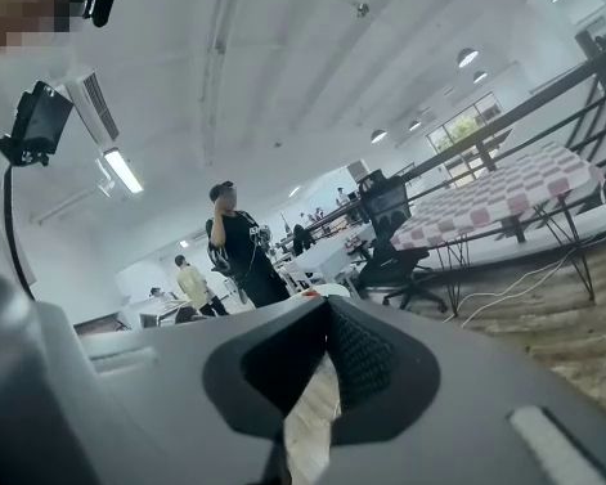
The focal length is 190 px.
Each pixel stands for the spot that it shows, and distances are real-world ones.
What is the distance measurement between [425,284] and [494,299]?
0.70 meters

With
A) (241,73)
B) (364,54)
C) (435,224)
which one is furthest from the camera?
(364,54)

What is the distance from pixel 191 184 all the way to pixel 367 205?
460.0cm

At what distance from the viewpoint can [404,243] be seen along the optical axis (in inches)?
45.84

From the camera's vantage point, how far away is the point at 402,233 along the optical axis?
1188mm

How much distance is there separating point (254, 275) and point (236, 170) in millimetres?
3906

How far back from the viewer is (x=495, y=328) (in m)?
0.87

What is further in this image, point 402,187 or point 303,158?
point 303,158

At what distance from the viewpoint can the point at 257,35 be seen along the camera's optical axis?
75.00 inches

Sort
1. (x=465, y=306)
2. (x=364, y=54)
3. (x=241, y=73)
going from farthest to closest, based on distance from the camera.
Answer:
(x=364, y=54), (x=241, y=73), (x=465, y=306)

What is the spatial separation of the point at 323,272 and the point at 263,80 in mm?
3545

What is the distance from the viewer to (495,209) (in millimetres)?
628

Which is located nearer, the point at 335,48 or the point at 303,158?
the point at 335,48

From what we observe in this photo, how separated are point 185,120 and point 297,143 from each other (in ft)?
10.51

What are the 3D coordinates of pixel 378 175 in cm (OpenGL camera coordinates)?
(72.4, 63.0, -169.2)

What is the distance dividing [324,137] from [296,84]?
231.9 cm

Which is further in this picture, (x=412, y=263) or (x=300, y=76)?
(x=300, y=76)

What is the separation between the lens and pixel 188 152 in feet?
12.07

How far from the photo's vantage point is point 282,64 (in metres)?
2.66

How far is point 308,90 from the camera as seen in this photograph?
361.3cm

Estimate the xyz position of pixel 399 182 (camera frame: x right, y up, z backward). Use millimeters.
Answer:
(865, 527, -1551)

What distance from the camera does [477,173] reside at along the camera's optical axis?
1.11m

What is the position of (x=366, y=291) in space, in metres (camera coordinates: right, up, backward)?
(0.844, -0.689, -2.592)
